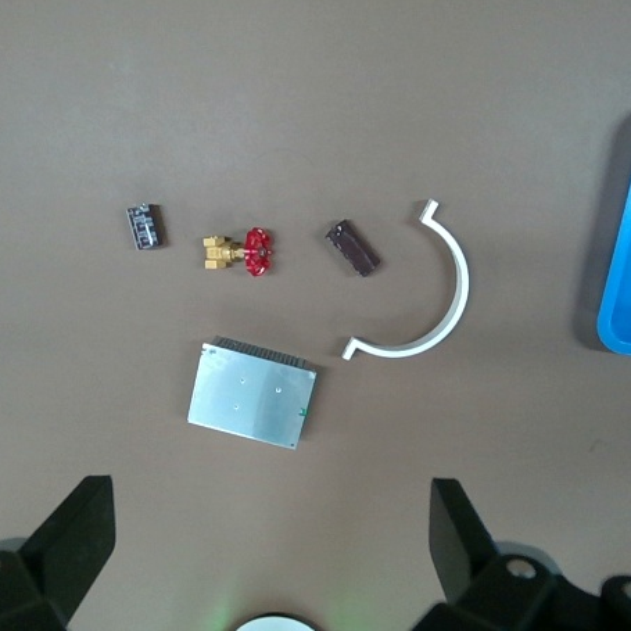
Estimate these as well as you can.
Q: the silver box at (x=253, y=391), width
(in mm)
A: I'd estimate 130 millimetres.
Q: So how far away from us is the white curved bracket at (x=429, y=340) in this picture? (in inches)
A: Maybe 23.7 inches.
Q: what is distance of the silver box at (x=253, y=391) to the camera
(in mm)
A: 606 millimetres, roughly.
